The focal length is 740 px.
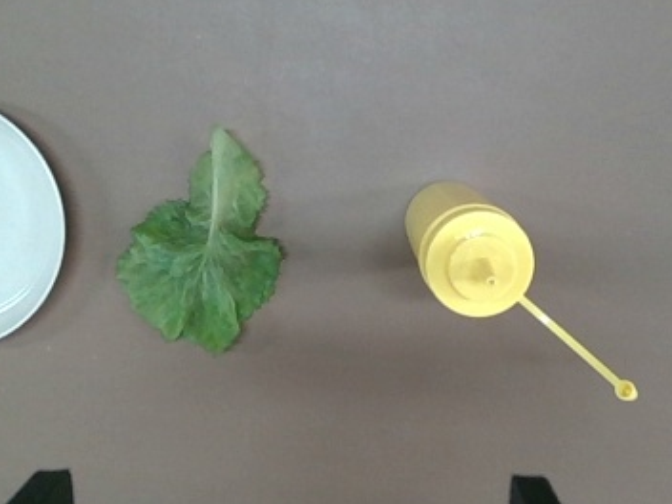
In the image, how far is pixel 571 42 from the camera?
545mm

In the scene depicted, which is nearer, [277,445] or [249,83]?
[249,83]

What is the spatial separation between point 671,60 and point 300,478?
0.440 m

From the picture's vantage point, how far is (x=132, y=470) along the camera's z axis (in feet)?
2.032

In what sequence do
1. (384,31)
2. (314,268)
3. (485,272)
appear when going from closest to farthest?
(485,272)
(384,31)
(314,268)

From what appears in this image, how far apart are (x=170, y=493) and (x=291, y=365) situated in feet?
0.495

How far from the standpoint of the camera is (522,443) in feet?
1.980

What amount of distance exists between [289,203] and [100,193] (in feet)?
0.486

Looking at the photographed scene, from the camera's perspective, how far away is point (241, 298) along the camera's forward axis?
579 mm

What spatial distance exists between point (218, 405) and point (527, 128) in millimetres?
329

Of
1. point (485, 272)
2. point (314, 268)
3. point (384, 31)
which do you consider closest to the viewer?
point (485, 272)

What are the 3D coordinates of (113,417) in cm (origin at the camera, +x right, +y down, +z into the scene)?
(-18.2, 13.5, 61.2)

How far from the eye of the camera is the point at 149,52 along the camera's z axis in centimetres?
55.7

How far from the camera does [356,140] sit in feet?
1.851

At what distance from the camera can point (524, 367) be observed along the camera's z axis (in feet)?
1.941

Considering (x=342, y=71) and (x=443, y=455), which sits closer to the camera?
(x=342, y=71)

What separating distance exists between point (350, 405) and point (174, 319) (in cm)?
15.6

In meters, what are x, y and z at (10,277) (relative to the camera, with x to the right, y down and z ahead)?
(-0.256, 0.020, 0.584)

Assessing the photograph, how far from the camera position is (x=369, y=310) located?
0.588 meters

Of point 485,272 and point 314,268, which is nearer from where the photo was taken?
point 485,272

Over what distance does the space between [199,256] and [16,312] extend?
15.2cm

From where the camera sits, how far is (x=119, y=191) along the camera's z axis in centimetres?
57.8

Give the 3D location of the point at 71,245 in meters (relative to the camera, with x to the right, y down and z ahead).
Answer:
(-0.209, -0.006, 0.587)
